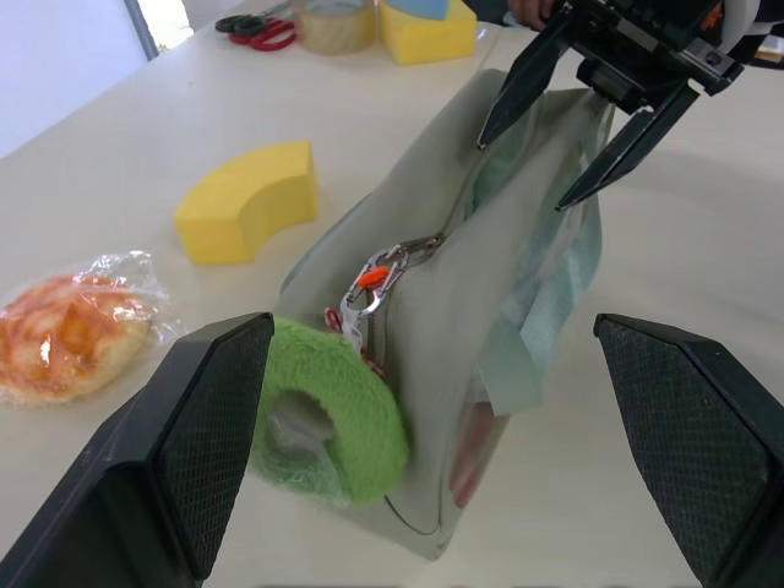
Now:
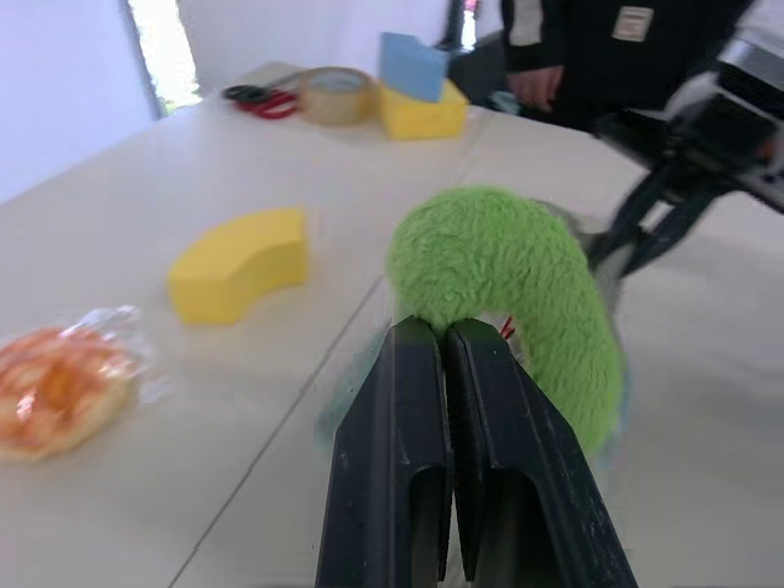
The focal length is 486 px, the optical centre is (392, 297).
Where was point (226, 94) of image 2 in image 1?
[220, 27]
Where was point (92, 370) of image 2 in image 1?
[108, 314]
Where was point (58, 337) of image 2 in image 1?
[70, 283]
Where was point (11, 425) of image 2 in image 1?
[33, 370]
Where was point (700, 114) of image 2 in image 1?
moved
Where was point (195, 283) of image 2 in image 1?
[202, 222]
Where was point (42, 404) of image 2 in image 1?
[61, 349]
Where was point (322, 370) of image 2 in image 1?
hidden
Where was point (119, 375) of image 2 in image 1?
[135, 318]
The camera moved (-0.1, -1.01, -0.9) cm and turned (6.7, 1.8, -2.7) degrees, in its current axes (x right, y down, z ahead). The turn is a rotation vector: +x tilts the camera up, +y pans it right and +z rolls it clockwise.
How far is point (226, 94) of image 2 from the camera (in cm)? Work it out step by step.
In image 1: (220, 27)
Lens distortion: small
With the camera's turn undone = (220, 27) rotated by (-6.7, -1.8, 2.7) degrees = (224, 87)
Disparity in y = 87 - 94 = -7 px, too small to triangulate
Estimated depth ~ 69.0 cm
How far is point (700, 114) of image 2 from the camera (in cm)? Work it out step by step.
In image 1: it moved, so can't triangulate
Estimated depth ~ 22.5 cm
